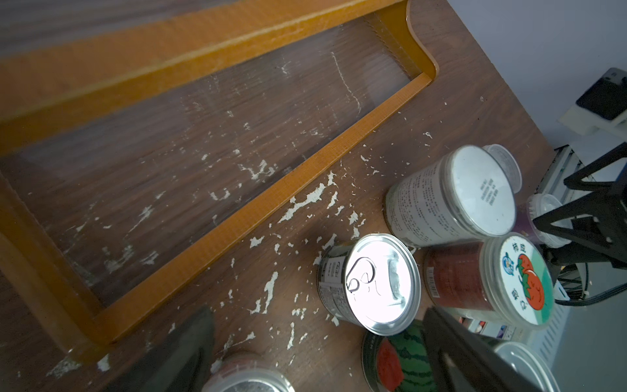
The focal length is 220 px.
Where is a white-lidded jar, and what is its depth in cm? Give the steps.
Location: (451, 203)
Opposite edges: (441, 159), (454, 241)
Span in the image = √((454 - 441)² + (241 - 159)²) = 83 px
Real span ≈ 7.7 cm
Depth = focal length × real span / span in the image = 220 × 7.7 / 83 = 20.4 cm
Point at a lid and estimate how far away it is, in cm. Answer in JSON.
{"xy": [382, 276], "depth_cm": 18.5}
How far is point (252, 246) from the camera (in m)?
0.21
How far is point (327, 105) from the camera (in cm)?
29.1
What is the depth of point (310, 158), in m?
0.24
